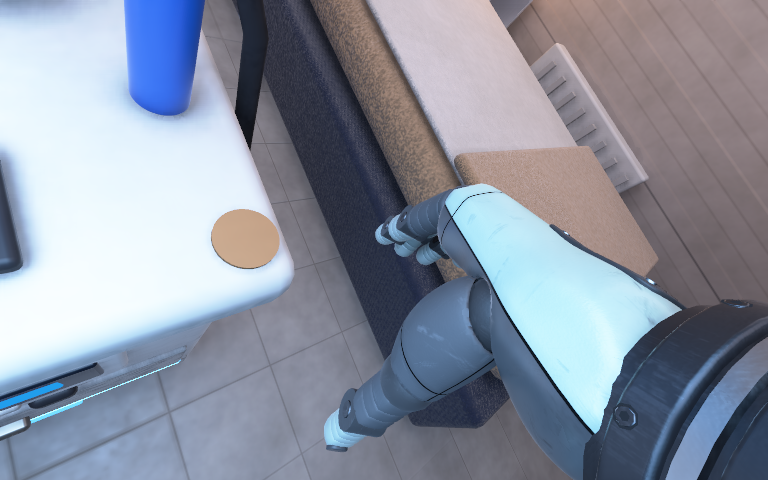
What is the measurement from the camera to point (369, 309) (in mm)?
1442

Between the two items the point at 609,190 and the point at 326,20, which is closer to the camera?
the point at 326,20

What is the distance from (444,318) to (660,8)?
284.6 cm

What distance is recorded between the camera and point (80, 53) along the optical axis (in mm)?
395

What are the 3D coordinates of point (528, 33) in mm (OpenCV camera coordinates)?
(1103, -1577, 2525)

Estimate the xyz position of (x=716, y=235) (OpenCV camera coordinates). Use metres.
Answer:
(1.999, -0.027, 1.988)

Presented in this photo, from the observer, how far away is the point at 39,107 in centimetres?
34.9

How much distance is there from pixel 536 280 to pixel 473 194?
5.3cm

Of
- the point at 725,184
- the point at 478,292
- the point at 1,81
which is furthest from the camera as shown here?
the point at 725,184

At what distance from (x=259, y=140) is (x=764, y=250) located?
281.5 centimetres

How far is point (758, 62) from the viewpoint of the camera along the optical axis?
5.700 ft

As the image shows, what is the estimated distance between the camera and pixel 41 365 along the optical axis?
28.8 centimetres

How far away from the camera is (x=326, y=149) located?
1.436 m

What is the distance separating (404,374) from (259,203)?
15.33 inches

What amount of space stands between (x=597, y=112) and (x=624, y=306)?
261.7cm

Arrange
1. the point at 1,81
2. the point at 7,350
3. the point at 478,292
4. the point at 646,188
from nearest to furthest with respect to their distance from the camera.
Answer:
1. the point at 478,292
2. the point at 7,350
3. the point at 1,81
4. the point at 646,188

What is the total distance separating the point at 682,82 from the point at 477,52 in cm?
134.4

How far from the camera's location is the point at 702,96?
1913 millimetres

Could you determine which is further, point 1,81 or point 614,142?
point 614,142

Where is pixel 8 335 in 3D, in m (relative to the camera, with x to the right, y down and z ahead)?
(-0.310, 0.079, 0.273)

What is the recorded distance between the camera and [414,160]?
119.5cm

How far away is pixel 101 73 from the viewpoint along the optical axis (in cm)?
39.9

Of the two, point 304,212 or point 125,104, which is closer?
point 125,104
